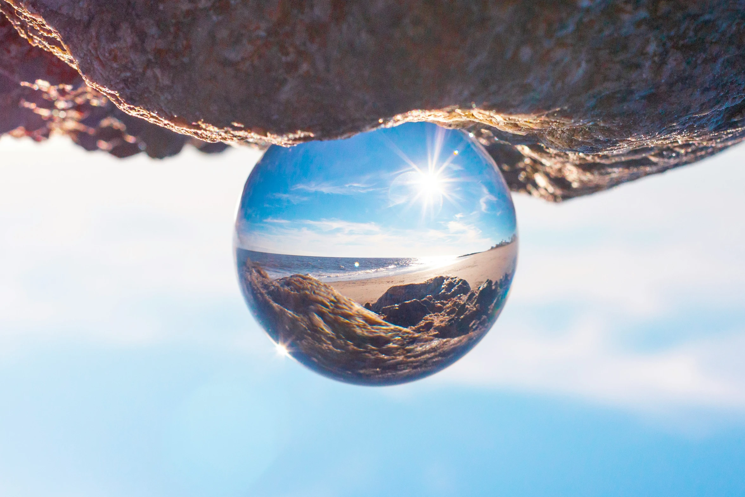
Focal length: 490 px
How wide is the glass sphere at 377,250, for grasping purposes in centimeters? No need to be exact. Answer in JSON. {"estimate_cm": 8}
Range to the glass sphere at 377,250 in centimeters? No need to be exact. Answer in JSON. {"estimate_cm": 13}
